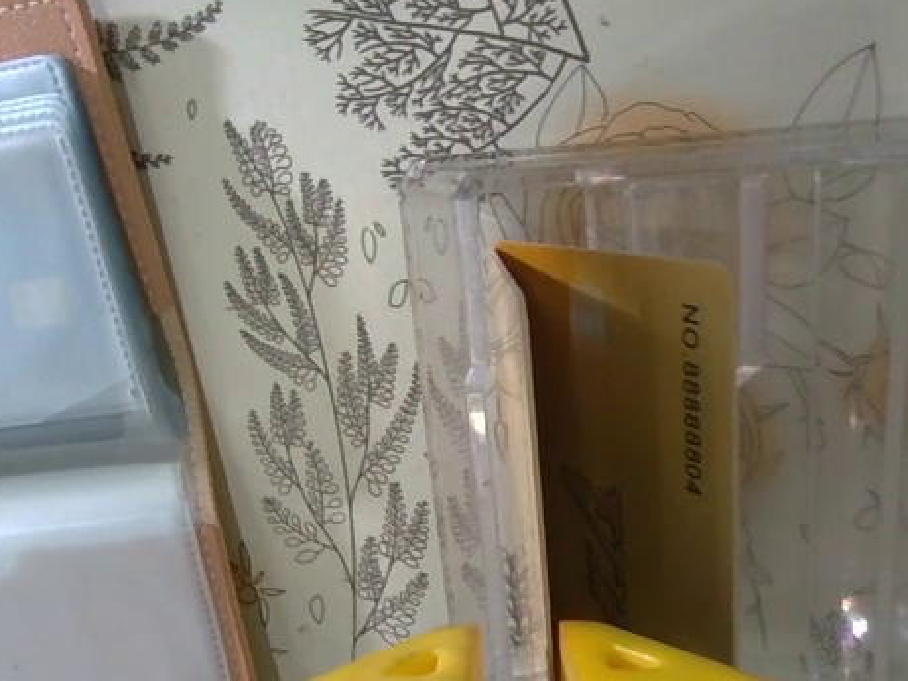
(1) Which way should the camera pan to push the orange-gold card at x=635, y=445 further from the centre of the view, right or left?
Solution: left
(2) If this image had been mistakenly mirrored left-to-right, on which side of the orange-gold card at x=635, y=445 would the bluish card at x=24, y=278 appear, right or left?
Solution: right
